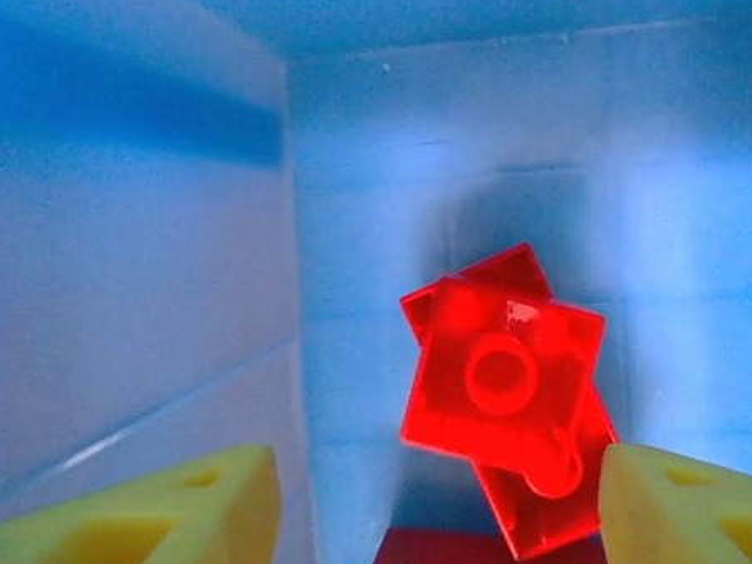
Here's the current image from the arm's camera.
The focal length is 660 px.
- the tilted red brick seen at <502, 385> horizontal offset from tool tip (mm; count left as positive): -14
